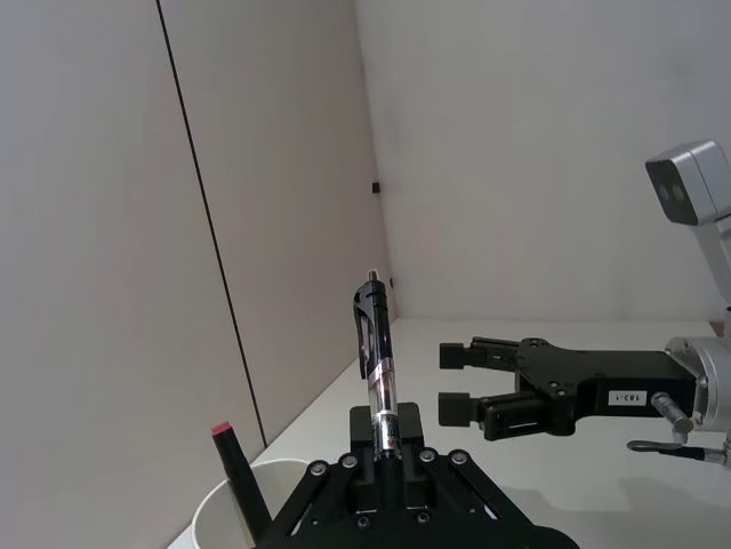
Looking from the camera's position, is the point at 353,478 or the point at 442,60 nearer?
the point at 353,478

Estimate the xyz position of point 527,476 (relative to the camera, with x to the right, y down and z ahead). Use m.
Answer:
(0.153, 0.199, 0.428)

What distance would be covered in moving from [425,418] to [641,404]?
0.31m

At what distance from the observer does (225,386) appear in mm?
475

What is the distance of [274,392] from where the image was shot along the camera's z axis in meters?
0.55

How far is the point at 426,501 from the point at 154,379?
33.4 centimetres

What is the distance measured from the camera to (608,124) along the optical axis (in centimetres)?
61.1

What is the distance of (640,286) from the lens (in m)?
0.66

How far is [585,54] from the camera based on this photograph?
0.59m

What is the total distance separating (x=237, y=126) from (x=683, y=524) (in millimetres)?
552

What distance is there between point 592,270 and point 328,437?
460 mm

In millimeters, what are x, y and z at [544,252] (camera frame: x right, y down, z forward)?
(276, -24, 702)

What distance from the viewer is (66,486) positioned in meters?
0.33

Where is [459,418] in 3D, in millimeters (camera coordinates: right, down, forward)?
(54, 87, 261)

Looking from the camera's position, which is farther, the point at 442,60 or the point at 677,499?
the point at 442,60

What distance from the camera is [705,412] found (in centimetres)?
25.7

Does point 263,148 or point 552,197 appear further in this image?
point 552,197

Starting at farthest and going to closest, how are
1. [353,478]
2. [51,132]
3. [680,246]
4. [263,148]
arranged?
[680,246]
[263,148]
[51,132]
[353,478]

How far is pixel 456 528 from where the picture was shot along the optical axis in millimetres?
109

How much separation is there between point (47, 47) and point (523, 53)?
56.0 centimetres

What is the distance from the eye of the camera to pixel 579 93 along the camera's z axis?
61.3cm

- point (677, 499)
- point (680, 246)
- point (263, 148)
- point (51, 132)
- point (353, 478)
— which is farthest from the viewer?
point (680, 246)

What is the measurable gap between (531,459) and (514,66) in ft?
1.69
